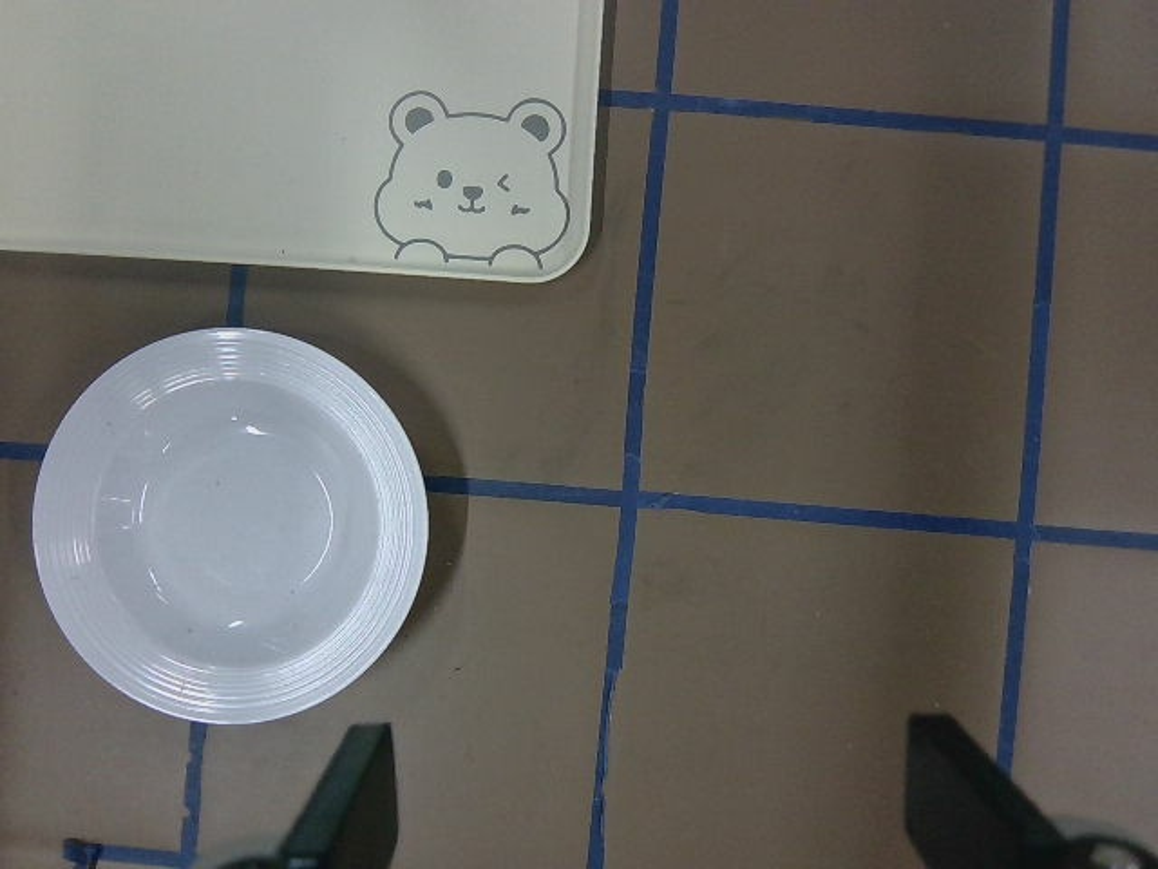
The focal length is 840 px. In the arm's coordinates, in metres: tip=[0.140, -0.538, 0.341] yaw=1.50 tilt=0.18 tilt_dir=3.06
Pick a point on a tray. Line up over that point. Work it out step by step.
Tray: pixel (408, 136)
Where the gripper would land: (605, 568)
Gap right in the image: about -0.113 m
Gap up in the image: about 0.260 m
Image right, in the arm's axes = (cos(yaw), sin(yaw)) = (cos(1.50), sin(1.50)) = (0.071, 0.997)
Image up, in the arm's axes = (-sin(yaw), cos(yaw)) = (-0.997, 0.071)
Move = gap right * image right + gap up * image up = -0.113 * (0.071, 0.997) + 0.260 * (-0.997, 0.071) = (-0.267, -0.094) m
Goal = tip + move = (0.140, -0.538) + (-0.267, -0.094) = (-0.127, -0.632) m
Length of the move = sqrt((-0.267)^2 + (-0.094)^2) = 0.283 m
Lined up already (within 0.02 m)? 0.283 >= 0.02, so no
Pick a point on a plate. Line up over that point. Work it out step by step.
Plate: pixel (230, 506)
Where the gripper would land: (605, 568)
Gap right in the image: about -0.222 m
Gap up in the image: about 0.042 m
Image right, in the arm's axes = (cos(yaw), sin(yaw)) = (cos(1.50), sin(1.50)) = (0.071, 0.997)
Image up, in the arm's axes = (-sin(yaw), cos(yaw)) = (-0.997, 0.071)
Move = gap right * image right + gap up * image up = -0.222 * (0.071, 0.997) + 0.042 * (-0.997, 0.071) = (-0.058, -0.218) m
Goal = tip + move = (0.140, -0.538) + (-0.058, -0.218) = (0.082, -0.756) m
Length of the move = sqrt((-0.058)^2 + (-0.218)^2) = 0.226 m
Lined up already (within 0.02 m)? 0.226 >= 0.02, so no
